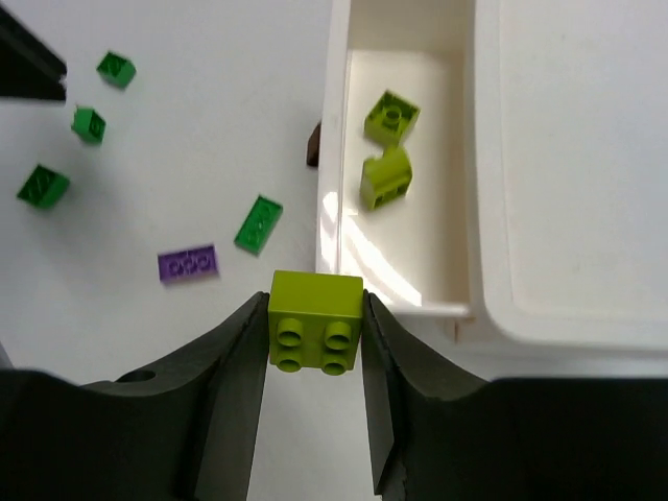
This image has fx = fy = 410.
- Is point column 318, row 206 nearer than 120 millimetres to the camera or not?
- no
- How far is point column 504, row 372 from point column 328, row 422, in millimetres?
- around 200 millimetres
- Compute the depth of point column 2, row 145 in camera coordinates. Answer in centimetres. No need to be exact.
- around 50 centimetres
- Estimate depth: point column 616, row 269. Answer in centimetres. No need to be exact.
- around 23 centimetres
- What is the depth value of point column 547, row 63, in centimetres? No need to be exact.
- around 26 centimetres
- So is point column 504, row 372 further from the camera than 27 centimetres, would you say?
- yes
